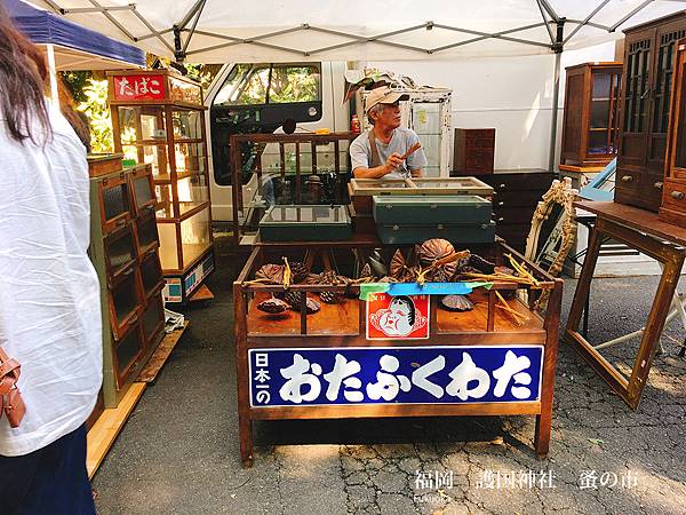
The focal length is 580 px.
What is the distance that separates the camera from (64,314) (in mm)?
1224

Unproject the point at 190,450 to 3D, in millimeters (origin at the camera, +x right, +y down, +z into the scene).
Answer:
(-773, 975, 2914)

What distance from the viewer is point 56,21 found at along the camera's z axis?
8.40 feet

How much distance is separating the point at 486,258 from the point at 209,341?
7.26ft

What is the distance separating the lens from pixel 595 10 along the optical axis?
17.0 ft

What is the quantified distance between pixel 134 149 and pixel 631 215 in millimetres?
3806

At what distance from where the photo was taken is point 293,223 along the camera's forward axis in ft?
9.96

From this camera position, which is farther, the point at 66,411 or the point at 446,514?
the point at 446,514

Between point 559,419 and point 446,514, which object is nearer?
point 446,514

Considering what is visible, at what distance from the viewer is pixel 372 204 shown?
3.18m

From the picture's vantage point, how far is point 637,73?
3617mm

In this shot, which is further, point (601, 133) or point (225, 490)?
point (601, 133)

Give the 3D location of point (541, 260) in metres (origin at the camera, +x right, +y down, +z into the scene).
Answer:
(1.51, 0.02, 4.38)

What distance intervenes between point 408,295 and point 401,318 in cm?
11

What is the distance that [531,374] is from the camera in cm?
264

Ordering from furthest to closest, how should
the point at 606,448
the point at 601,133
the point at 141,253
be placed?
the point at 601,133, the point at 141,253, the point at 606,448

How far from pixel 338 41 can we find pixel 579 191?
270cm

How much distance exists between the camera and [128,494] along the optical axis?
2.56 m

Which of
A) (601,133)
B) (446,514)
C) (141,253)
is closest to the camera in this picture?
(446,514)

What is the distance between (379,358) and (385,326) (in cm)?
15

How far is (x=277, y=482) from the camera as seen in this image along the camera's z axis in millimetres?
2648

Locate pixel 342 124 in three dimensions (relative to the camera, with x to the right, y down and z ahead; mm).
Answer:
(-7, -1658, 7168)

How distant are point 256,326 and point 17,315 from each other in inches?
63.2
